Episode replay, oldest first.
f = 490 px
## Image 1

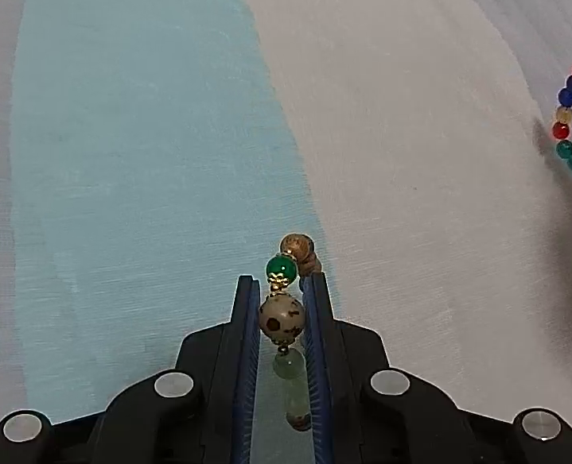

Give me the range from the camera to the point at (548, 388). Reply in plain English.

Estimated at 199mm.

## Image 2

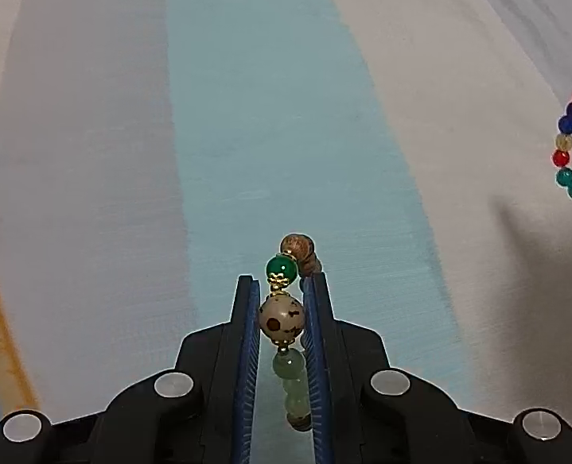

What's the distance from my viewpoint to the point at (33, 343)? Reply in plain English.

It's 259mm away.

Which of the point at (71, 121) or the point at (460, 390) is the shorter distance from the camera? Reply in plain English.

I'd say the point at (460, 390).

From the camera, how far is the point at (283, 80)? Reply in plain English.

Approximately 343mm.

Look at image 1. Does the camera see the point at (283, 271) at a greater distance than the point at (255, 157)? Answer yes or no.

no

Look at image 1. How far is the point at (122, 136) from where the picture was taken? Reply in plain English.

The depth is 233mm.

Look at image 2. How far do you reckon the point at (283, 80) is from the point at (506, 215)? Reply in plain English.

roughly 183mm

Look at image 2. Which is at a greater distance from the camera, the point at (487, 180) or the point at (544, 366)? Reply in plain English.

The point at (487, 180) sits farther back.

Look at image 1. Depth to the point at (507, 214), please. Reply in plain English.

I'd estimate 227mm.

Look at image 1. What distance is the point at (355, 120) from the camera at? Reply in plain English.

241mm.

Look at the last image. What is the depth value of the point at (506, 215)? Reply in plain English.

Around 297mm.

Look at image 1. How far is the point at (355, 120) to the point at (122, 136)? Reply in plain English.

That's roughly 118mm.

